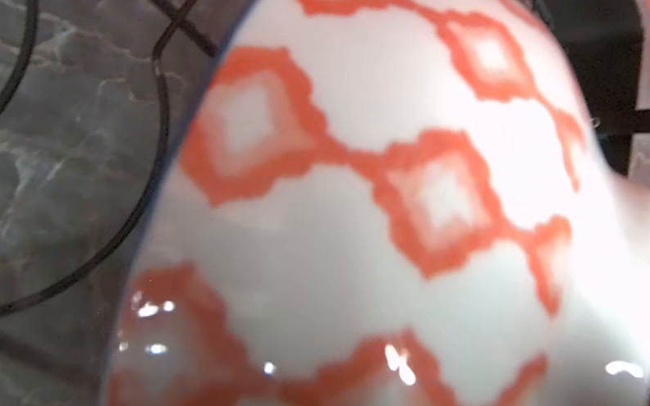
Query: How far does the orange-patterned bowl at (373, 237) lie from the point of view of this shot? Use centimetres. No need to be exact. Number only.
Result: 6
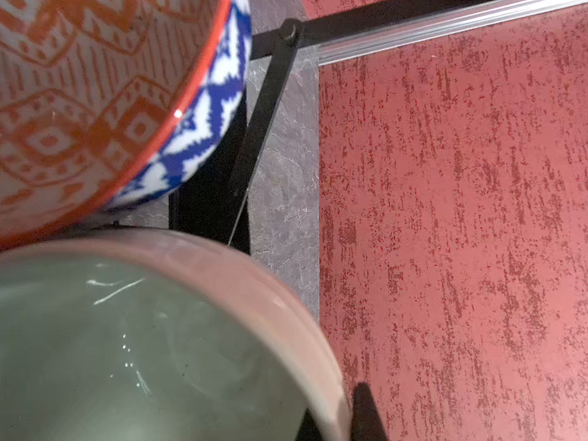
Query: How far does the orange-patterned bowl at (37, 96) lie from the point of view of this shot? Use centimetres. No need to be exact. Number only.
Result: 12
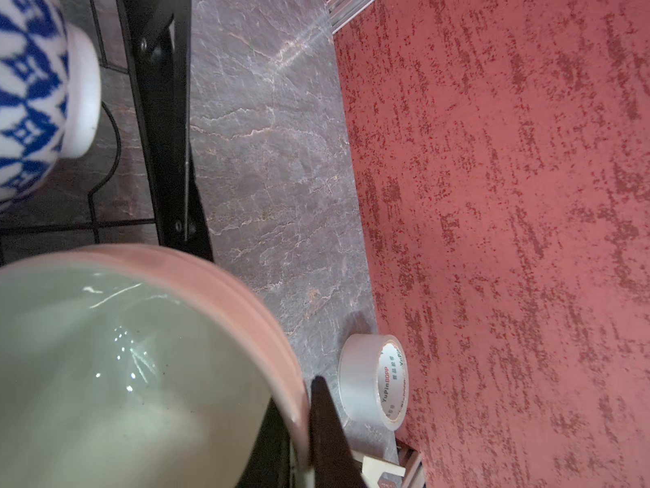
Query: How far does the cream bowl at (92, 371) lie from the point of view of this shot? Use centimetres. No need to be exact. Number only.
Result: 10
